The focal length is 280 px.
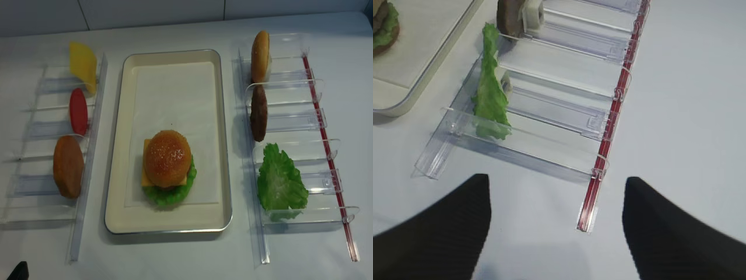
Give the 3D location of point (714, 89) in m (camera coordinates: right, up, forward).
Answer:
(0.193, 0.052, 0.361)

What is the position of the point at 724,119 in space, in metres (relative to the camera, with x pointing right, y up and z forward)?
(0.194, 0.014, 0.341)

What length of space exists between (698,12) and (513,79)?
11.56 inches

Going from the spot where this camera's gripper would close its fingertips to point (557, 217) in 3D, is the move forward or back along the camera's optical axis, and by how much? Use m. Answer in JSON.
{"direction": "forward", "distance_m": 0.159}

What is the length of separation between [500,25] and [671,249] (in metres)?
0.312

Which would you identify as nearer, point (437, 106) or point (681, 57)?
point (437, 106)

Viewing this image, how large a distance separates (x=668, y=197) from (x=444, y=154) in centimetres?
24.0

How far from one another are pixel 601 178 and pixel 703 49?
24.0 cm

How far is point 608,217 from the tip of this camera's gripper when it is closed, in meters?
0.179

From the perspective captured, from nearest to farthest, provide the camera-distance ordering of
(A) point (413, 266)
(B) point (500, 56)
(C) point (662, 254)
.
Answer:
(A) point (413, 266), (C) point (662, 254), (B) point (500, 56)

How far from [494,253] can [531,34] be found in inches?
10.93

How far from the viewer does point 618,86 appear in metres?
0.359

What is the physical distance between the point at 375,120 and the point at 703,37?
1.425ft

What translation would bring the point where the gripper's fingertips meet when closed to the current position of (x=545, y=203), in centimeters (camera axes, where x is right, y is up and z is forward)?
(-1.5, -4.8, 16.5)

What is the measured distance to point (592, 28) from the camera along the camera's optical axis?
0.405 meters

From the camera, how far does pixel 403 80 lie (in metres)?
0.349

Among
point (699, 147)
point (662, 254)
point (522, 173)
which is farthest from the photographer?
point (699, 147)

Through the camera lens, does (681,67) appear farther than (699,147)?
Yes

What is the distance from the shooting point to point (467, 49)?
380 millimetres

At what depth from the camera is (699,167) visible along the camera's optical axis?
1.023 feet

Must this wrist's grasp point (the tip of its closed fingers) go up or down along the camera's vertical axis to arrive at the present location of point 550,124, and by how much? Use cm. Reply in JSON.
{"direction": "up", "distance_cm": 3.3}

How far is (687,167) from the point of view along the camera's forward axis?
31.1 cm

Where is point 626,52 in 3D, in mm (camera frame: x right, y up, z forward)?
(89, 106, 386)

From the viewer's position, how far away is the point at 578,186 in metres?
0.297

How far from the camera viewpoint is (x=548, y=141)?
1.049 feet

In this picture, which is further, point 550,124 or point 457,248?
point 550,124

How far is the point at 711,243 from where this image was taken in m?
0.070
